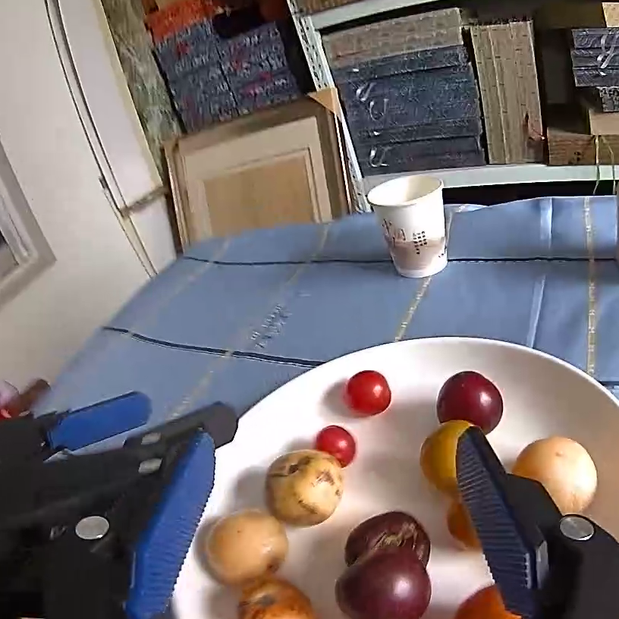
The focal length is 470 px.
Should the operator aim the camera further left or right to frame the paper cup in the middle? right
Splitting the photo down the middle, which half would be safe to throw away if the paper cup is needed, right or left? left
